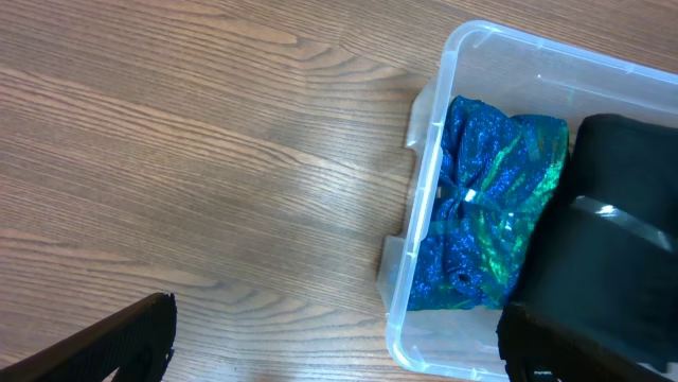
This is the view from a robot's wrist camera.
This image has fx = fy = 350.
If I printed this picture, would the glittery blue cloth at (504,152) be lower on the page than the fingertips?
no
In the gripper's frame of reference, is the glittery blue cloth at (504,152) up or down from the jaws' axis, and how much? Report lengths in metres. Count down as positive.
0.039
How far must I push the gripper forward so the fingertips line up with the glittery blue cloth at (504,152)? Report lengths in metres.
0.244
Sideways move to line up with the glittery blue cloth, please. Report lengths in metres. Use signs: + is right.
0.159
